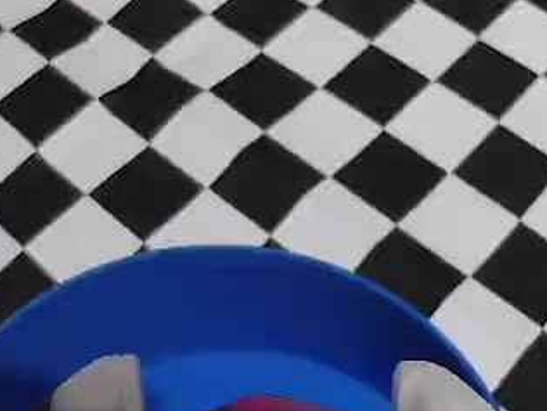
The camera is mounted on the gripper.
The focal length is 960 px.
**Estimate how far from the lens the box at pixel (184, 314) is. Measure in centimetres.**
18.3

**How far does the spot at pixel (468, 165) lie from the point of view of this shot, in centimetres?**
22.1

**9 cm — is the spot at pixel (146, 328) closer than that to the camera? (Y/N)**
N

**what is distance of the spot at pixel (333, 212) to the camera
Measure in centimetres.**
21.5

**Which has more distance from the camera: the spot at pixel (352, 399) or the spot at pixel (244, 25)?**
spot at pixel (244, 25)

